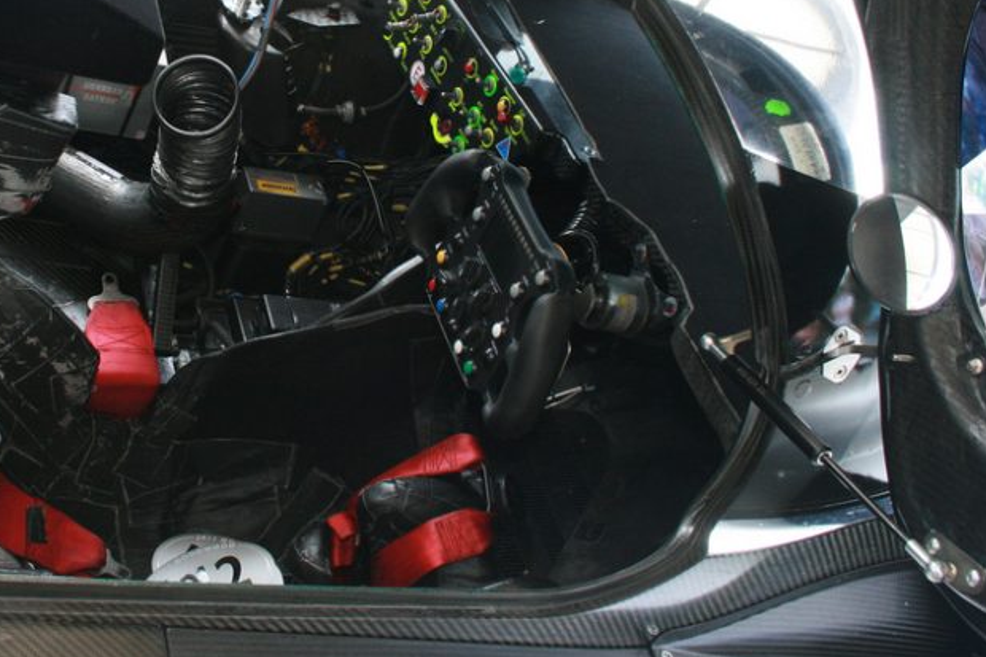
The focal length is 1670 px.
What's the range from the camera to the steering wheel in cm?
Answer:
around 159 centimetres
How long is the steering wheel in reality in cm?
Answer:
around 27 centimetres
